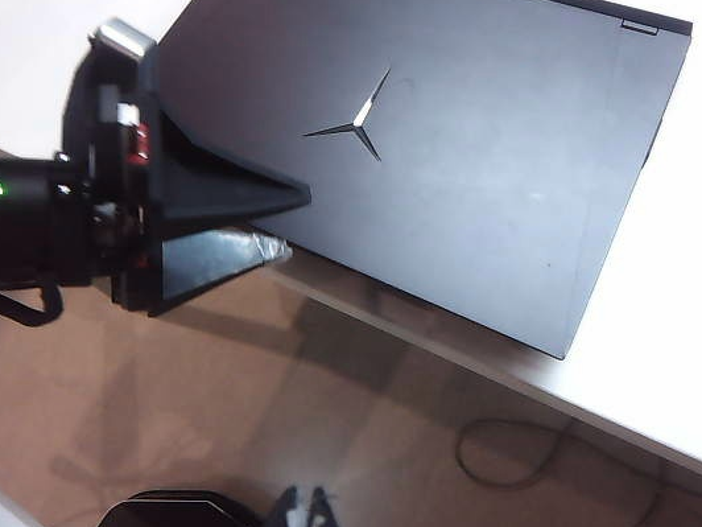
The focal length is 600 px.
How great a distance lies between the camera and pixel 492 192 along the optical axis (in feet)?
1.240

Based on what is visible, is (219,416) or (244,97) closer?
(244,97)

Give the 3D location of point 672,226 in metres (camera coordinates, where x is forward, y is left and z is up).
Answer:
(0.375, -0.201, 0.023)

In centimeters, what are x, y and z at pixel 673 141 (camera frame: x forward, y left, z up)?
(39.9, -21.5, 8.1)

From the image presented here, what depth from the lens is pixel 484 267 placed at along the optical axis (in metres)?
0.357

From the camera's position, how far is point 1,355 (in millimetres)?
1271

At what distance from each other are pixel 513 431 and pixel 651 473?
0.227m

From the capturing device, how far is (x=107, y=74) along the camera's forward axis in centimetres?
29.7

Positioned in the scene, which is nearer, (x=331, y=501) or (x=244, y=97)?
(x=244, y=97)

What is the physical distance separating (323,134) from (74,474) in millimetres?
1007

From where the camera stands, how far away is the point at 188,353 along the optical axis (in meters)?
1.203

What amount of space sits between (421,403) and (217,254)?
83.5 cm

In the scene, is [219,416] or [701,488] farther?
[219,416]

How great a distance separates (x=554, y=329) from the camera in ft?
1.100

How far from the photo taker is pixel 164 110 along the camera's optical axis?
0.849 feet

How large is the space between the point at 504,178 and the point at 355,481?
0.816 m

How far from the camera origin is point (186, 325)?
1226mm

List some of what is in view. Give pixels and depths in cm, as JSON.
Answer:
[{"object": "Y-shaped emblem", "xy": [358, 127], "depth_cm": 41.2}]
